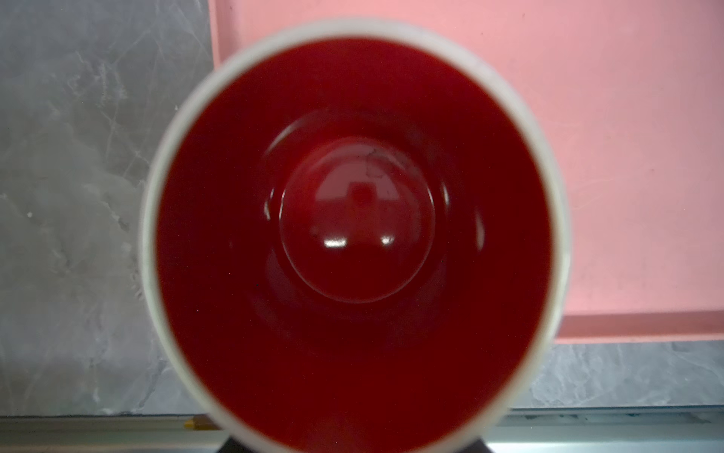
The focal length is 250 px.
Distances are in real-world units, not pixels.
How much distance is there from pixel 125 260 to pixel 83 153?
0.057 m

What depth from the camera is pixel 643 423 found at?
14.7cm

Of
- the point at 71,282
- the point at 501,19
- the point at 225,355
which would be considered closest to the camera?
the point at 225,355

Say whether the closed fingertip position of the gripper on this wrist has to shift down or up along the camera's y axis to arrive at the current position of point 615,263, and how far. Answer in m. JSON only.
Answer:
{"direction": "up", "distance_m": 0.031}

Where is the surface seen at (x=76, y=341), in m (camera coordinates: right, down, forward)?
(-0.160, 0.065, 0.146)

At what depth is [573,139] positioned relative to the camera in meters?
0.123

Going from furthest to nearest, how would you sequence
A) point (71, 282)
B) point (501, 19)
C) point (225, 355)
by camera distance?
1. point (71, 282)
2. point (501, 19)
3. point (225, 355)

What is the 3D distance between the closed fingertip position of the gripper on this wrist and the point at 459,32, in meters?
0.146

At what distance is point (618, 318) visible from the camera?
0.425 feet

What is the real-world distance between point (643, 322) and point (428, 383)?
141mm

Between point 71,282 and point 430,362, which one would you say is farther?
point 71,282

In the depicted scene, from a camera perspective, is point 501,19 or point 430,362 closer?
point 430,362

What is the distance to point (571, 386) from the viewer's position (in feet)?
0.456

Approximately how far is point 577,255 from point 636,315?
0.141 feet

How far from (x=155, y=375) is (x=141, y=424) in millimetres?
33

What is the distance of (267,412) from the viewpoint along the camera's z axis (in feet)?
0.192

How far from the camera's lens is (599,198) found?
12.5 cm

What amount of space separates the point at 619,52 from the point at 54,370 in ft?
1.111

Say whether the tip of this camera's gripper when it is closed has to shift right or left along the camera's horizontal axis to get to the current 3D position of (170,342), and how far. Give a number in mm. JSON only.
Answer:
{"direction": "left", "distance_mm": 37}

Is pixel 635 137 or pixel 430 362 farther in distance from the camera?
pixel 635 137

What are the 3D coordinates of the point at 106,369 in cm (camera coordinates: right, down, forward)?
(-14.3, 8.0, 14.7)

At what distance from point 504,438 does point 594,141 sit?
0.160 meters

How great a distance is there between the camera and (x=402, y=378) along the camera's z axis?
0.073 meters

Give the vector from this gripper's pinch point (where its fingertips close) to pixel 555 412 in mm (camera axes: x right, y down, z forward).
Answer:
(116, 50, 50)

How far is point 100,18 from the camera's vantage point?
12.8 centimetres

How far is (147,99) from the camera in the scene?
0.430ft

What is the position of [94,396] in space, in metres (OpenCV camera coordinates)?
(-0.153, 0.096, 0.149)
